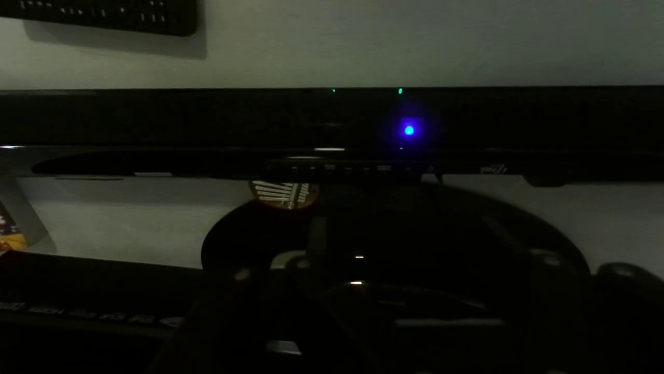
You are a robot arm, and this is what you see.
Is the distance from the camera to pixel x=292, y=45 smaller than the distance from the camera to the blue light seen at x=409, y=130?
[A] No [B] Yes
A
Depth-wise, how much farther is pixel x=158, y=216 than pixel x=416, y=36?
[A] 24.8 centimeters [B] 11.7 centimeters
B
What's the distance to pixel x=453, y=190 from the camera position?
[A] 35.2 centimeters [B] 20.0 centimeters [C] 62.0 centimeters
A
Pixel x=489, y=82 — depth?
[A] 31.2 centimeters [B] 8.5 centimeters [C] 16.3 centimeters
A
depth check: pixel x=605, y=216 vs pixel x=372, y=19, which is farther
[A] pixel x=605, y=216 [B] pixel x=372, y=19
A
